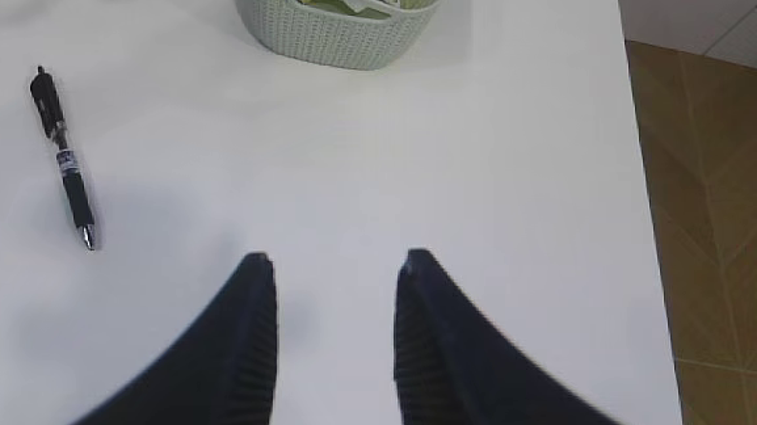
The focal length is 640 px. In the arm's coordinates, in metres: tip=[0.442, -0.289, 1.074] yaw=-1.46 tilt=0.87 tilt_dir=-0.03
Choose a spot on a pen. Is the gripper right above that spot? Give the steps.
Pen: pixel (43, 91)
Going straight down, the gripper lands at: (240, 384)
Error right in the image ≈ -0.145 m
Error up in the image ≈ 0.194 m
Image right, in the arm's axes = (cos(yaw), sin(yaw)) = (cos(-1.46), sin(-1.46)) = (0.111, -0.994)
Image up, in the arm's axes = (-sin(yaw), cos(yaw)) = (0.994, 0.111)
Move = error right × image right + error up × image up = -0.145 × (0.111, -0.994) + 0.194 × (0.994, 0.111) = (0.177, 0.166) m
New position = tip + move = (0.442, -0.289) + (0.177, 0.166) = (0.619, -0.123) m
Distance to move = √(0.177² + 0.166²) = 0.243 m
Lined up (within 0.02 m)? 0.243 ≥ 0.02, so no
